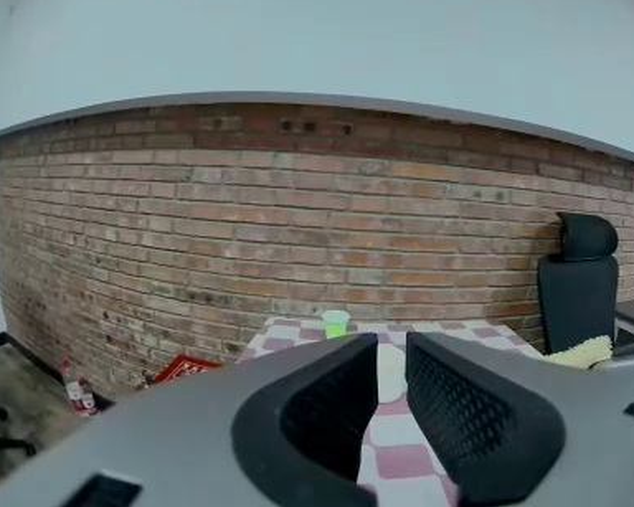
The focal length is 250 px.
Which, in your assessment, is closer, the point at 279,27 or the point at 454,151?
the point at 279,27

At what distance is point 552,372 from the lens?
0.050 metres

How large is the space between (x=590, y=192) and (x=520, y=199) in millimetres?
393

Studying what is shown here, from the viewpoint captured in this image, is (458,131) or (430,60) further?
(458,131)

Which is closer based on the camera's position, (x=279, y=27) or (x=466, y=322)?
(x=279, y=27)

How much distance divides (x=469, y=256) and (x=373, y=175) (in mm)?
435

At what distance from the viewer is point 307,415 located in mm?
77

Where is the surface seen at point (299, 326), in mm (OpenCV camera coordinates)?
(-60, 234, 829)

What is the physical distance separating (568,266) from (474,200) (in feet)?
1.344

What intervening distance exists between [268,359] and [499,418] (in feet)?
0.252

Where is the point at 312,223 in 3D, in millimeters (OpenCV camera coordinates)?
(-15, -94, 813)

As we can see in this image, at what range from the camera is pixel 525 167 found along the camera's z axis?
654mm

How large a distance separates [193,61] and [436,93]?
74.4 centimetres

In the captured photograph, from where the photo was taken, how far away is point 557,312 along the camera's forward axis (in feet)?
1.820

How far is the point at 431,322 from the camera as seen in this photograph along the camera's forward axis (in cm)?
80.7

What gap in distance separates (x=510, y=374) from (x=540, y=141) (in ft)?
3.427

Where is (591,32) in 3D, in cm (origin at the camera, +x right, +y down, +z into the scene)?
(101.8, -87.0, 35.0)

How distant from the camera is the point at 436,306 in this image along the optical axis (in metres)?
0.799

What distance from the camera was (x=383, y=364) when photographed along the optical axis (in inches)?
18.66

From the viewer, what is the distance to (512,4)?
1.377ft

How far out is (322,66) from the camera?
0.587 m
